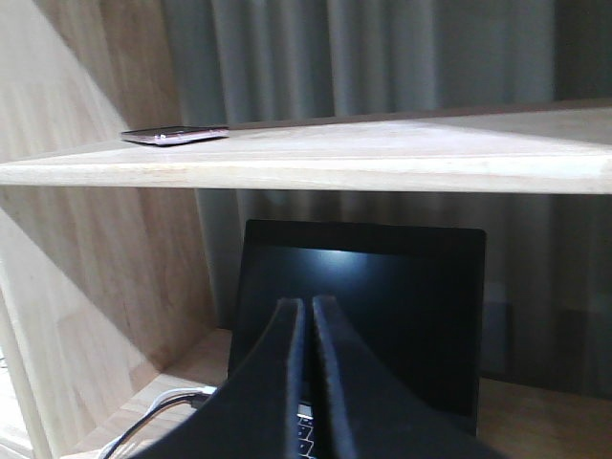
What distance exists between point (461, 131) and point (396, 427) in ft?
1.00

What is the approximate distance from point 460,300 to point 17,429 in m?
0.56

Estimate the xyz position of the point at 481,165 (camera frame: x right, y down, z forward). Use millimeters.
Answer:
(86, -25, 235)

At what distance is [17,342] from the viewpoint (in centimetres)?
49.7

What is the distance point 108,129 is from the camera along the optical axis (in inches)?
22.70

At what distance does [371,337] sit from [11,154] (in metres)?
0.42

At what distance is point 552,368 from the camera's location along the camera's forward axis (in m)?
0.60

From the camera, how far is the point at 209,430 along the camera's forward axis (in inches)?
2.48

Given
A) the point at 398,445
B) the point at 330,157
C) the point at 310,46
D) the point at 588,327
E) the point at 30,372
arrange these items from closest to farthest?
the point at 398,445
the point at 330,157
the point at 30,372
the point at 588,327
the point at 310,46

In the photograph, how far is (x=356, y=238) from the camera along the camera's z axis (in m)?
0.56

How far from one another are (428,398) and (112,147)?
1.386 feet

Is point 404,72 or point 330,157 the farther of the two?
point 404,72

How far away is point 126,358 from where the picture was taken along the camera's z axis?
1.991ft

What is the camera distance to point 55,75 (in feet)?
1.68

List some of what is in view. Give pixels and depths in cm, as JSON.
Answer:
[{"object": "phone", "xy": [176, 137], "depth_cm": 42.5}]

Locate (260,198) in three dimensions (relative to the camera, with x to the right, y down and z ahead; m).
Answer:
(-0.075, -0.028, 0.753)

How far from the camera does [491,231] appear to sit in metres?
0.60

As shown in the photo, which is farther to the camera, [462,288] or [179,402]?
[179,402]
